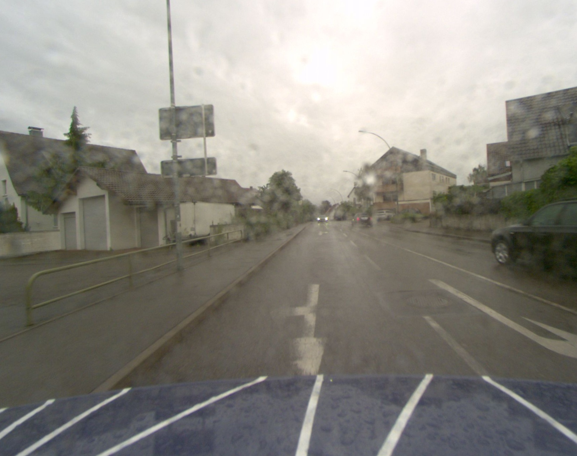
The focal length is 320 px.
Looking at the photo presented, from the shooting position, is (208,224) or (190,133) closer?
(190,133)

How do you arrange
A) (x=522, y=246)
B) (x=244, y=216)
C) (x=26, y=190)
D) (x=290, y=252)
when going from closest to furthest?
(x=522, y=246) < (x=290, y=252) < (x=244, y=216) < (x=26, y=190)

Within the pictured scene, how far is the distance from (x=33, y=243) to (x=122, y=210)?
297 inches

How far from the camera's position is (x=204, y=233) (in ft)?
60.9

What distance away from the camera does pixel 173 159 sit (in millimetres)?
9078

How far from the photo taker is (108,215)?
19923mm

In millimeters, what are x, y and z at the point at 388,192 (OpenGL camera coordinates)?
(16220, 5747, -49871)

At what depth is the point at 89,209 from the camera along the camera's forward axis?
71.6 ft

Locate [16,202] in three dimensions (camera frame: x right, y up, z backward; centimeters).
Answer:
(-2086, 206, -2748)

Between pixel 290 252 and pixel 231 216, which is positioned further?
pixel 231 216

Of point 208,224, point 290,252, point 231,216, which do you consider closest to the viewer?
point 290,252

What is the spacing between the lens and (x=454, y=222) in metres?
19.9

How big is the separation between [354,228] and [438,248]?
1455 centimetres

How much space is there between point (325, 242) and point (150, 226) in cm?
1091

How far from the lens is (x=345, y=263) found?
9.82 meters

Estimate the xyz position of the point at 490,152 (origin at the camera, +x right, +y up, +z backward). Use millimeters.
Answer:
(24168, 8954, -35588)

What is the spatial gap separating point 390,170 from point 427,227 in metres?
28.0

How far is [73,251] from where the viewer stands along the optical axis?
22554 mm

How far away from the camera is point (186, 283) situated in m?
8.07

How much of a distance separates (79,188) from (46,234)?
444 cm

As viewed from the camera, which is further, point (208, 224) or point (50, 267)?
point (208, 224)

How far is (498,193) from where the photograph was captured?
15.4m

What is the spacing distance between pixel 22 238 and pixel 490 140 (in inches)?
1792
